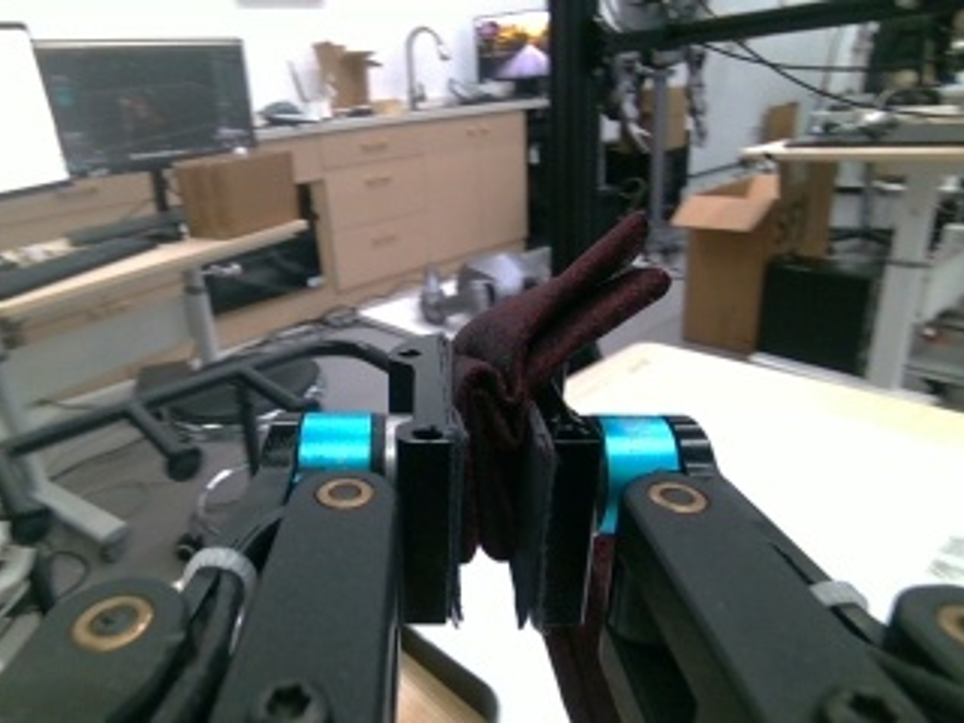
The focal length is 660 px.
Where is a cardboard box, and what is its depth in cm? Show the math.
Position in the image: (239, 200)
Edge pixels: (186, 202), (293, 187)
Size in the image = √((293 − 186)² + (202 − 187)²) = 108 px
Real size ≈ 27.1 cm
Distance from the camera = focal length × real size ÷ size in the image = 660 × 27.1 ÷ 108 = 165.6 cm
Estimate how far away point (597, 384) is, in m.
0.655
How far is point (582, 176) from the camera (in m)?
1.422
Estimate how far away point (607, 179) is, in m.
3.660
